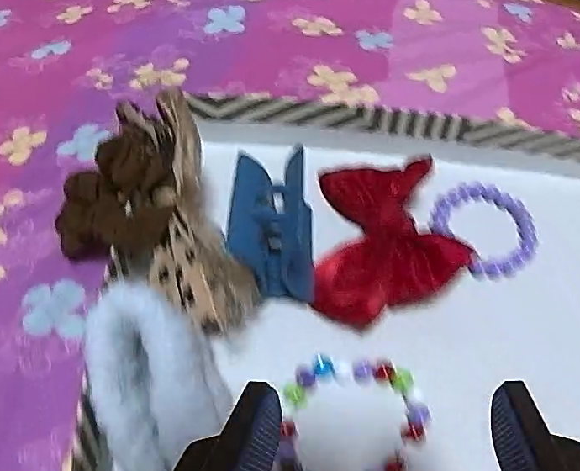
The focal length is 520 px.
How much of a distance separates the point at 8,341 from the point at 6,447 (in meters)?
0.06

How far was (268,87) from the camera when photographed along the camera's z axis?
0.38 m

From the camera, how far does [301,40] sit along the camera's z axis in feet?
1.42

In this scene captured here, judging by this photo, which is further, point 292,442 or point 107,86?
point 107,86

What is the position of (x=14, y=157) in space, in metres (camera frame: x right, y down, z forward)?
(-0.195, -0.055, 0.324)

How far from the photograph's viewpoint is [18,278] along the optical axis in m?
0.26

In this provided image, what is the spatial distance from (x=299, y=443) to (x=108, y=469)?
0.08m

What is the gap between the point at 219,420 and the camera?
7.29 inches

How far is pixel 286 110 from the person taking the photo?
308mm

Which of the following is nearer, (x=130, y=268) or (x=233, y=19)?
(x=130, y=268)

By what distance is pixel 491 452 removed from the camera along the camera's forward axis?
205mm

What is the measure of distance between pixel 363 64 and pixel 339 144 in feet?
0.42

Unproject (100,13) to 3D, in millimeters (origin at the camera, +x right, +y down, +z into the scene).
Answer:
(-200, -223, 468)

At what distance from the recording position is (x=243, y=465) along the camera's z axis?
0.09 meters

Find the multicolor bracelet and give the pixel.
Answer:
(354, 427)

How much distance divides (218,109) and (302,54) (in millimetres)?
143

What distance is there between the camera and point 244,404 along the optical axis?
11.0 centimetres

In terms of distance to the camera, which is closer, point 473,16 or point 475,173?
point 475,173
